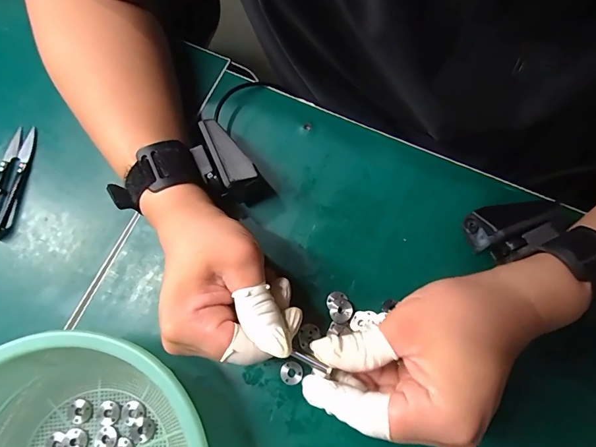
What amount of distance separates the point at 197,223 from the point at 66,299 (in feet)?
0.507

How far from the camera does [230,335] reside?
223mm

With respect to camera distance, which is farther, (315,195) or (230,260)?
(315,195)

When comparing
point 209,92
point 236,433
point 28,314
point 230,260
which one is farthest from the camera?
point 209,92

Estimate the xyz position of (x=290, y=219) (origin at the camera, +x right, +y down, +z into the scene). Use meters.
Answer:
(-0.006, -0.003, 0.321)

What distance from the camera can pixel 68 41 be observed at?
0.288 meters

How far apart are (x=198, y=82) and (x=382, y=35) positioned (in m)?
0.192

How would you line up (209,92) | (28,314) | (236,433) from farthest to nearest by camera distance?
(209,92) → (28,314) → (236,433)

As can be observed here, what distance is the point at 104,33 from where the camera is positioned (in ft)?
0.938

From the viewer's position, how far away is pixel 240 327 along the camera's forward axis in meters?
0.230

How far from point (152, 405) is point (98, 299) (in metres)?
0.095

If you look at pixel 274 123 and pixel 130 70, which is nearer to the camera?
pixel 130 70

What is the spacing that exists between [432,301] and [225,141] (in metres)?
0.198

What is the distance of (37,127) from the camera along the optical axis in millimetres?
358

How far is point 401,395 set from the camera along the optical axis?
0.192m

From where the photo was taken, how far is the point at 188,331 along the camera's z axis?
0.722 ft

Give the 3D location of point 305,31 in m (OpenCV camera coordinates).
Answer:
(0.006, -0.137, 0.268)

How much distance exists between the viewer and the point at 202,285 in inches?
8.96

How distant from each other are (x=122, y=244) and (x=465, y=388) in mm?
279

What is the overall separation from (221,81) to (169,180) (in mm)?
141

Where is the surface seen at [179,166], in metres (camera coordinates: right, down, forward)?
(-0.084, -0.041, 0.272)

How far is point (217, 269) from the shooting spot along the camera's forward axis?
228mm

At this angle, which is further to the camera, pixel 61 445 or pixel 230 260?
pixel 61 445
